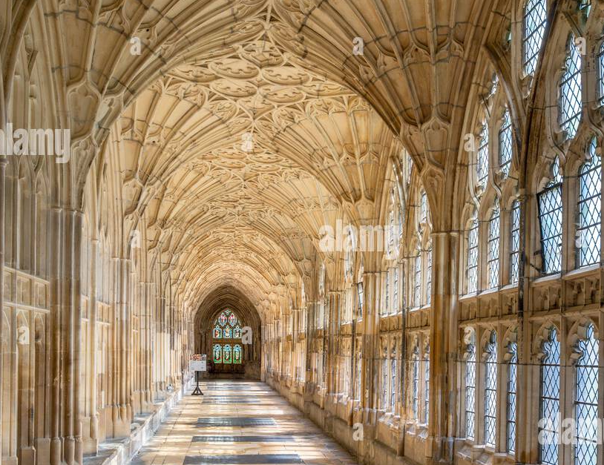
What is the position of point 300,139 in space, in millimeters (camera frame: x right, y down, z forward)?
(-15, -2632, 22188)

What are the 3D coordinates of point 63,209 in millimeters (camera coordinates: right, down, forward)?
(-3915, -367, 13168)

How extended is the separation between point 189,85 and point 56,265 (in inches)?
313

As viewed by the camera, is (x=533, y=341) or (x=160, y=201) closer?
(x=533, y=341)

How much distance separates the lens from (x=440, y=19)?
12.8 meters

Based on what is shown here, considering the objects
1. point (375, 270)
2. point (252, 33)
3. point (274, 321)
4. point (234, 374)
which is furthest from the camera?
point (234, 374)

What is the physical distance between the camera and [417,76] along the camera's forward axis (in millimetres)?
13687

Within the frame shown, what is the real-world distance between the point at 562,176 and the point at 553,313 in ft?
5.35

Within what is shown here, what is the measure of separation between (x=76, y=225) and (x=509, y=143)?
7194mm

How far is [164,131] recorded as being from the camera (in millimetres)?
21331

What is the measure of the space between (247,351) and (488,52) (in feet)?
206

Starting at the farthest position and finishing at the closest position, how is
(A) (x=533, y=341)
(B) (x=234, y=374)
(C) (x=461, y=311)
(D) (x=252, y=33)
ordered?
(B) (x=234, y=374) → (D) (x=252, y=33) → (C) (x=461, y=311) → (A) (x=533, y=341)

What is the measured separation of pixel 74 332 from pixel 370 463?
7813 millimetres

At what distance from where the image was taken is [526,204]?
9940 mm

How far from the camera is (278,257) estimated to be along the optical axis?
43010 millimetres

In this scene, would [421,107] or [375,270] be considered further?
[375,270]

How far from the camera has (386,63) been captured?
46.6ft

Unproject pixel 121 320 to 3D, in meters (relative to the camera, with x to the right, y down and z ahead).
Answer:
(-4.79, 2.36, 21.00)

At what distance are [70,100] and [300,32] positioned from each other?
447cm

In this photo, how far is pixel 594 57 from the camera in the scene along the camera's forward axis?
8541mm

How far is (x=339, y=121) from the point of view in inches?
813

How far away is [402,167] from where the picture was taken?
1783cm

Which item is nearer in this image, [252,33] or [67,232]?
[67,232]
